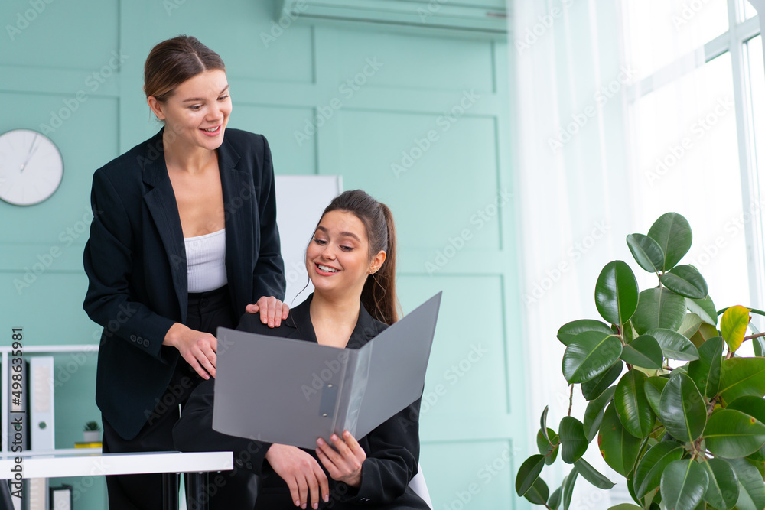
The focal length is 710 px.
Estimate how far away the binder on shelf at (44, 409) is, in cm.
289.1
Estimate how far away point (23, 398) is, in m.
2.87
